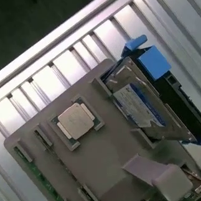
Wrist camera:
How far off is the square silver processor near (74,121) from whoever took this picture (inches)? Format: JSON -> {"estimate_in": 13.8}
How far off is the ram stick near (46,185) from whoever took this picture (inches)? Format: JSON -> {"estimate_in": 13.0}
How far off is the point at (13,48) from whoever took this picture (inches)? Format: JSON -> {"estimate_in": 47.3}
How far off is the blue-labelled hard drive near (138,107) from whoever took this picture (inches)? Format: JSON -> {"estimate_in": 11.7}
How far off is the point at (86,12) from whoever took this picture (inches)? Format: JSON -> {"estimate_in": 15.5}
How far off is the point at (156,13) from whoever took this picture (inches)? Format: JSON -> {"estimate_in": 16.4}
